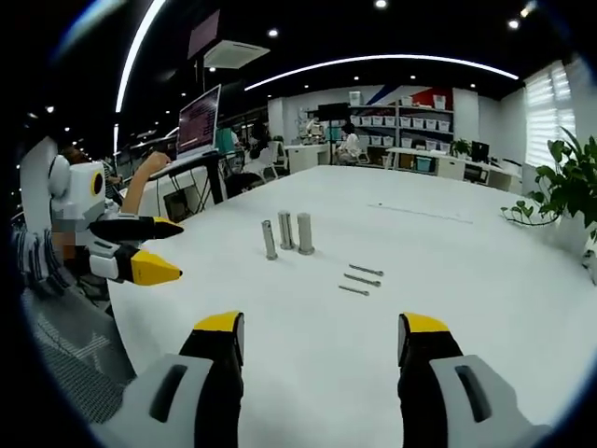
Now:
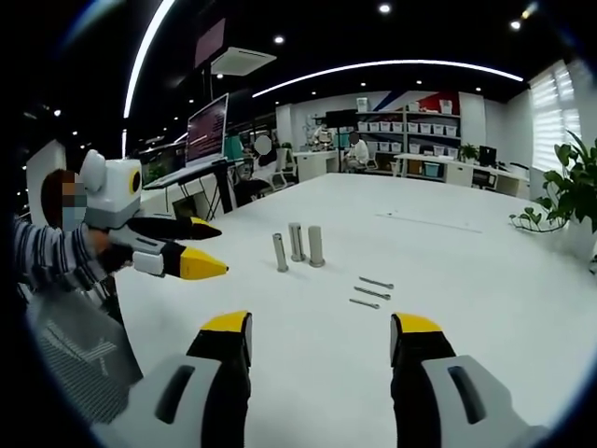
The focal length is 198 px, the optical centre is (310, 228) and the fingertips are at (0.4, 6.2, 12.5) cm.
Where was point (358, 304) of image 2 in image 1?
[348, 291]
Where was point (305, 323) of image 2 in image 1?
[294, 311]
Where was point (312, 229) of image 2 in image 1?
[301, 216]
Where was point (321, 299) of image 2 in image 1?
[310, 286]
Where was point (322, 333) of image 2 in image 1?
[311, 321]
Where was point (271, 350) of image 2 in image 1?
[262, 341]
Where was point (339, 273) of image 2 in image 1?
[328, 260]
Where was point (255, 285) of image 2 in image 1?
[244, 273]
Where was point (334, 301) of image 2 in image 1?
[324, 289]
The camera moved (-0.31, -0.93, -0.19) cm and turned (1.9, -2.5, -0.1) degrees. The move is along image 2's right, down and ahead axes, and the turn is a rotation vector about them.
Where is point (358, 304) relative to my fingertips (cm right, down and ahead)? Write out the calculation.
Match in image 1: (348, 291)
Lens distortion: small
Without the rotation = (348, 291) rotated by (-1.9, 2.5, 0.1) degrees = (357, 299)
Disparity in y = 299 - 304 = -5 px, too small to triangulate
Estimated depth: about 23.1 cm
Right of the camera: about 6.0 cm
Down from the camera: about 9.6 cm
From the fingertips = (right, down, depth) - fingertips = (6.0, 9.6, 23.1) - (0.4, 6.2, 12.5) = (5.6, 3.4, 10.6) cm
Would closing now pinch that exact spot? no
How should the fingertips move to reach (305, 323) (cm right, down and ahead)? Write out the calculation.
Match in image 1: (294, 311)
Lens distortion: small
Without the rotation = (294, 311) rotated by (-1.9, 2.5, 0.1) degrees = (302, 319)
Disparity in y = 319 - 323 = -4 px, too small to triangulate
Estimated depth: about 21.1 cm
Right of the camera: about -0.6 cm
Down from the camera: about 11.0 cm
From the fingertips = (right, down, depth) - fingertips = (-0.6, 11.0, 21.1) - (0.4, 6.2, 12.5) = (-1.0, 4.8, 8.6) cm
Would closing now pinch that exact spot? no
